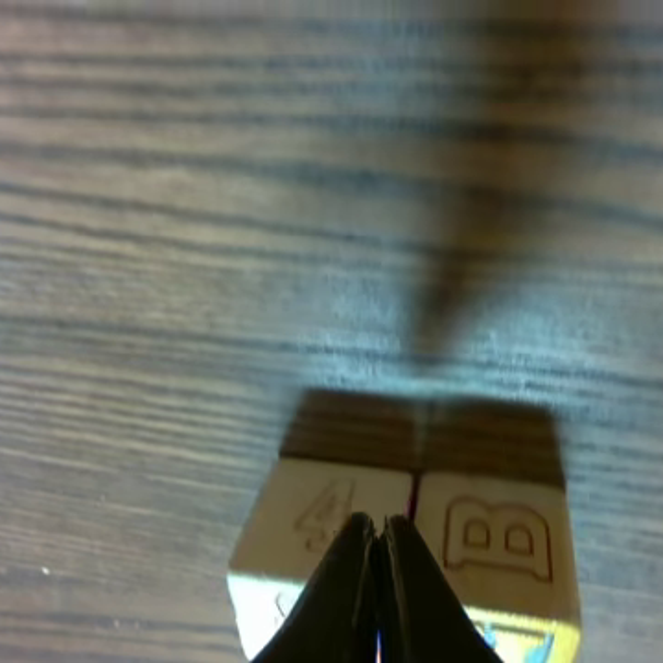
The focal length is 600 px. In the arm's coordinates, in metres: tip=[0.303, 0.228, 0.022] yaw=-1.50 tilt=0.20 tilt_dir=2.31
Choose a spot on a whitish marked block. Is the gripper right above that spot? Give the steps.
Whitish marked block: at (314, 490)
Going straight down, the gripper lands at: (398, 429)
Error right in the image ~ -0.015 m
Error up in the image ~ -0.011 m
Image right, in the arm's axes = (cos(yaw), sin(yaw)) = (cos(-1.50), sin(-1.50)) = (0.071, -0.997)
Image up, in the arm's axes = (-sin(yaw), cos(yaw)) = (0.997, 0.071)
Move = error right * image right + error up * image up = -0.015 * (0.071, -0.997) + (-0.011) * (0.997, 0.071) = (-0.012, 0.014) m
Target = tip + move = (0.303, 0.228) + (-0.012, 0.014) = (0.291, 0.242) m
Length of the move = sqrt((-0.012)**2 + 0.014**2) = 0.018 m
Lined up (within 0.02 m)? 0.018 < 0.02, so yes
